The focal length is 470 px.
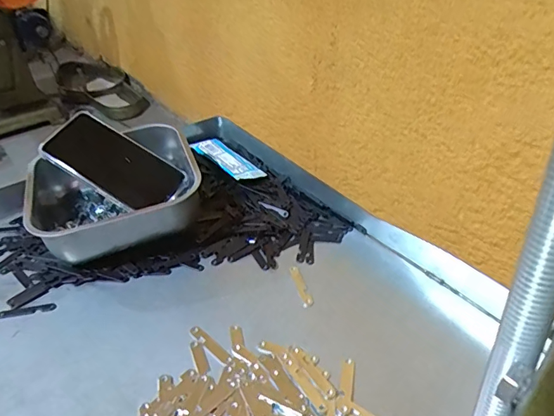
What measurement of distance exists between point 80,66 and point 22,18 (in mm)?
440

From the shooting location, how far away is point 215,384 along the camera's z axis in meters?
0.382

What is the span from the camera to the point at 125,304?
0.458 meters

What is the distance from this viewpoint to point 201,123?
0.696 m

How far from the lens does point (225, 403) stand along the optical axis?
36.5 centimetres

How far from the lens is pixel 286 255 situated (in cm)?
50.6

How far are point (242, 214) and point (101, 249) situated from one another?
0.161 metres

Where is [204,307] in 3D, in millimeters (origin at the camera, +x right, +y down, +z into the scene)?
(-70, 96, 450)

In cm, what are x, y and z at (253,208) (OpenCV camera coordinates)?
(-2.8, 0.0, 56.2)

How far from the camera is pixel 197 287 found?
473mm

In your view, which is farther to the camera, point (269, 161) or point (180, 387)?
point (269, 161)

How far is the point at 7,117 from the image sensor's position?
2130 millimetres

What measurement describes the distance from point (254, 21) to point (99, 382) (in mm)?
1509

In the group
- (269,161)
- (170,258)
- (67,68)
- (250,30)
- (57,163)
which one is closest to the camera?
(170,258)

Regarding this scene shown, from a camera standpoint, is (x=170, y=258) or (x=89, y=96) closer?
(x=170, y=258)

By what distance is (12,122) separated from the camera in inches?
87.63

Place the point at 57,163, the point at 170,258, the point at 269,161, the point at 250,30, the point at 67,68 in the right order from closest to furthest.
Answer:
the point at 170,258 → the point at 57,163 → the point at 269,161 → the point at 250,30 → the point at 67,68

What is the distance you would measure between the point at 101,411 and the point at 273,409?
134 mm

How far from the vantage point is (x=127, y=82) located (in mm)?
2623

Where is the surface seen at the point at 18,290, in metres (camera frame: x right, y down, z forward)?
(-0.263, 0.084, 0.476)

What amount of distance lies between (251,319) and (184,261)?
108 millimetres

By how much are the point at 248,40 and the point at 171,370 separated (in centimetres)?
153.3

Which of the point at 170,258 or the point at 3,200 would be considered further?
the point at 3,200
